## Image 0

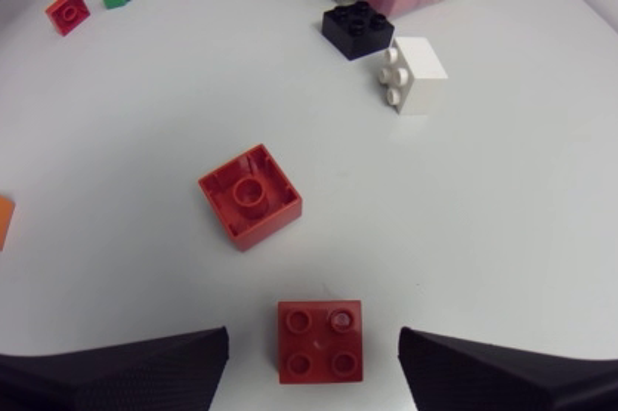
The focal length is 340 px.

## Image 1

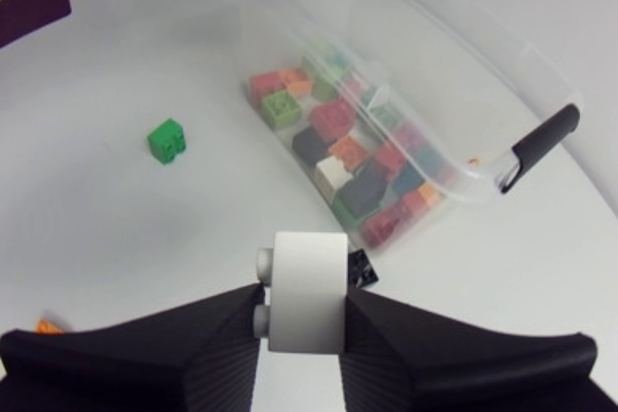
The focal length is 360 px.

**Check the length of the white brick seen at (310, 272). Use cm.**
3.2

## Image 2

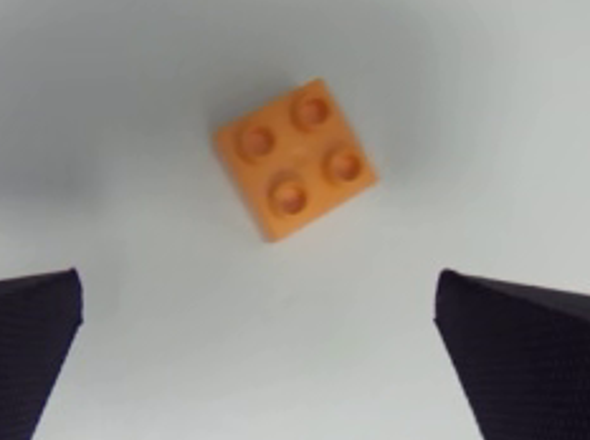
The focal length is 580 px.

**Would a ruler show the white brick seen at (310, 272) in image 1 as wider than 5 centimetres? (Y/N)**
N.

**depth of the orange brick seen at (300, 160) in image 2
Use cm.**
14.5

